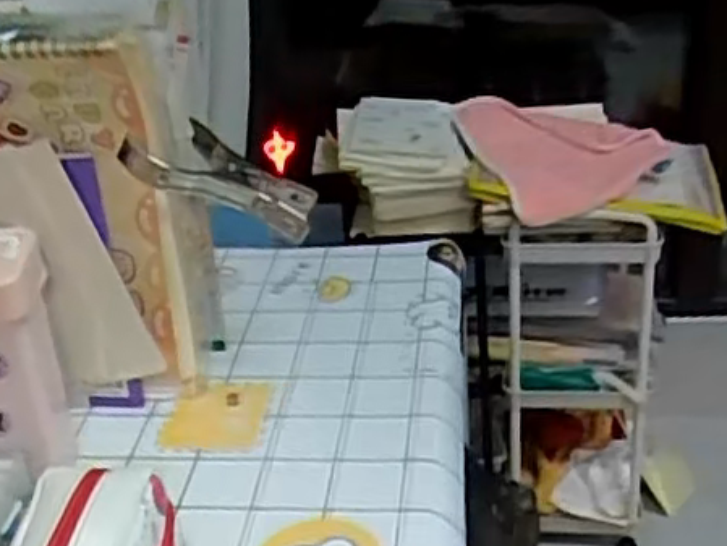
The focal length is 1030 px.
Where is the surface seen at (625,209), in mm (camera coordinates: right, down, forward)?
(367, -88, 1437)

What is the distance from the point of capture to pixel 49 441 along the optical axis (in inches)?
27.03

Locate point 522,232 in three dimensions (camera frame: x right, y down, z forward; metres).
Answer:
(0.223, -0.057, 1.446)

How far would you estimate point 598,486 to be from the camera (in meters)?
1.67

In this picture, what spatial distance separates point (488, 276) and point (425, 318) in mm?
821

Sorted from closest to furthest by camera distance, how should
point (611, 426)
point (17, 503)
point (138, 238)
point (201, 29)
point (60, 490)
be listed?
point (60, 490) < point (17, 503) < point (138, 238) < point (201, 29) < point (611, 426)

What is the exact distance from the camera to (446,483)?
69.9 centimetres

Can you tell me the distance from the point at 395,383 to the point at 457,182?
27.03 inches

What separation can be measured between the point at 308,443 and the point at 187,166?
21.4cm

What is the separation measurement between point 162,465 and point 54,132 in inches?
9.63

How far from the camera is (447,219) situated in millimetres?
1456

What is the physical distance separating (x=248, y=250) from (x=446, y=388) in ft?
0.98

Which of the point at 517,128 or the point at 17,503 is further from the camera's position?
the point at 517,128

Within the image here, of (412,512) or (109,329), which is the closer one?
(412,512)

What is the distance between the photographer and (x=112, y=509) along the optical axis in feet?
1.79

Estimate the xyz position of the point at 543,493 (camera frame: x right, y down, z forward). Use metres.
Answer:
(0.289, 0.355, 1.656)

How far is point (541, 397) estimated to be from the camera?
155.2 cm

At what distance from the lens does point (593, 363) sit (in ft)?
5.19

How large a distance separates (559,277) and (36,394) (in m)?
1.12

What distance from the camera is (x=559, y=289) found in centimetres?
166.2

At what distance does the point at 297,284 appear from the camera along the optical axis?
950 millimetres

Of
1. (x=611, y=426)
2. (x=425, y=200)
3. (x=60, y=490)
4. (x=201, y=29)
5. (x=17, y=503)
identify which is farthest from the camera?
(x=611, y=426)

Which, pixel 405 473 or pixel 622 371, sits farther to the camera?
pixel 622 371
